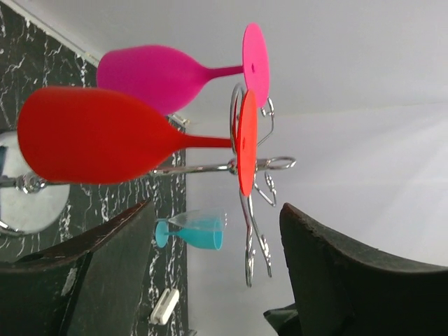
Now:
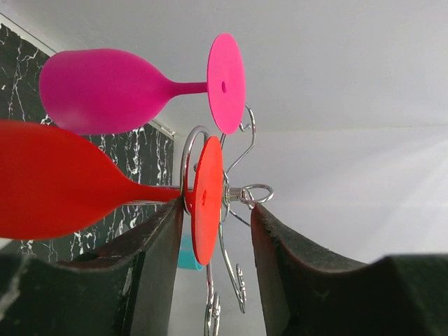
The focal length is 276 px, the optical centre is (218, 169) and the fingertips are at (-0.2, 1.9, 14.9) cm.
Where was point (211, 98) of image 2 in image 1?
[246, 76]
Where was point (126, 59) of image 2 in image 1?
[169, 52]
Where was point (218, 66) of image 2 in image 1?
[249, 51]
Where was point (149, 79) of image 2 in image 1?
[188, 66]
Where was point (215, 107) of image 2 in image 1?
[249, 84]
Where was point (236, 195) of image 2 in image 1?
[263, 164]
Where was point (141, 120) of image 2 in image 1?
[184, 100]
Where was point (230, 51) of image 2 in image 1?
[258, 36]
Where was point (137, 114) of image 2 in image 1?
[181, 95]
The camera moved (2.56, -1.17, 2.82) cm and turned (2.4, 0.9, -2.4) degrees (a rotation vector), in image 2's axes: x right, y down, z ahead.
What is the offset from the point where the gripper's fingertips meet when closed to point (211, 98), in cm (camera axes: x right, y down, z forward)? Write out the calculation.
Same point in image 1: (246, 76)
Lens distortion: small
Corrected for the turn = (246, 76) rotated by (-2.4, -0.9, 2.4) degrees = (245, 90)
Shift in x = 245 − 211 = 34 px
Pixels from centre = 245 − 218 = 27 px
Depth = (focal length × move right − pixels from centre × move ahead) / shift = (276 × 2.56 − 27 × 2.82) / 34 = (706.56 − 76.14) / 34 = 630.42 / 34 = 18.5 cm
Right of the camera = (x − centre x) × depth / focal length = (211 − 218) × 18.5 / 276 = -0.5 cm
Down from the camera = (y − centre y) × depth / focal length = (98 − 169) × 18.5 / 276 = -4.8 cm
From the fingertips = (right, down, depth) − fingertips = (-0.5, -4.8, 18.5) − (-0.2, 1.9, 14.9) = (-0.3, -6.7, 3.6) cm
Would closing now pinch that exact spot? no
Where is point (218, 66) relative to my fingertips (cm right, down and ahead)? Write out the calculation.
Same point in image 1: (249, 51)
Lens distortion: small
Corrected for the turn = (249, 51) rotated by (-2.4, -0.9, 2.4) degrees = (249, 66)
Shift in x = 249 − 218 = 31 px
Pixels from centre = 249 − 218 = 31 px
Depth = (focal length × move right − pixels from centre × move ahead) / shift = (276 × 2.56 − 31 × 2.82) / 31 = (706.56 − 87.42) / 31 = 619.14 / 31 = 20.0 cm
Right of the camera = (x − centre x) × depth / focal length = (218 − 218) × 20.0 / 276 = 0.0 cm
Down from the camera = (y − centre y) × depth / focal length = (66 − 169) × 20.0 / 276 = -7.5 cm
From the fingertips = (right, down, depth) − fingertips = (0.0, -7.5, 20.0) − (-0.2, 1.9, 14.9) = (0.2, -9.4, 5.1) cm
Would closing now pinch that exact spot? no
